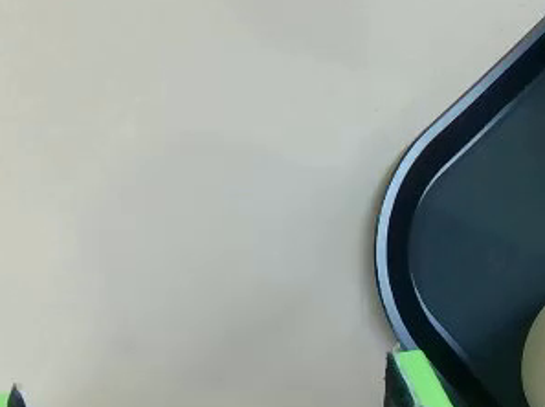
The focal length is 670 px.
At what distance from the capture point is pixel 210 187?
23.4 centimetres

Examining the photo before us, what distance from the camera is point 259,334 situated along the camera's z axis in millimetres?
227

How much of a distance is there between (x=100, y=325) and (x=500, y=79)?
0.171m

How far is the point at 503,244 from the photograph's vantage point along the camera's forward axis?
0.747 ft

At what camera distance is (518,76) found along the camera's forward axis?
9.42 inches

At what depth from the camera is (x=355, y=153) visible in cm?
23.7

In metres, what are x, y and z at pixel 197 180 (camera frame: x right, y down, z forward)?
(-0.026, -0.008, 0.234)

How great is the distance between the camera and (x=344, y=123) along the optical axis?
9.38 inches

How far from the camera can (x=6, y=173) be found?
23.3 cm

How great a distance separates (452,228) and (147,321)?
0.112 m

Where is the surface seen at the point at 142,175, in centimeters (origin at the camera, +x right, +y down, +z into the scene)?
(-4.6, -1.0, 23.4)

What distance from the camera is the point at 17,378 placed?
22.3 cm

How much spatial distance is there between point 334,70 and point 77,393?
149 mm

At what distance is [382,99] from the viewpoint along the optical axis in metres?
0.240

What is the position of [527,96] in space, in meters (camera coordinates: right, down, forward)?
(0.099, -0.039, 0.242)

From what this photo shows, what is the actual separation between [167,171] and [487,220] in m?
0.115

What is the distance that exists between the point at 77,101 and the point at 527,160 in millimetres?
168

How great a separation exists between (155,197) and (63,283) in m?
0.045
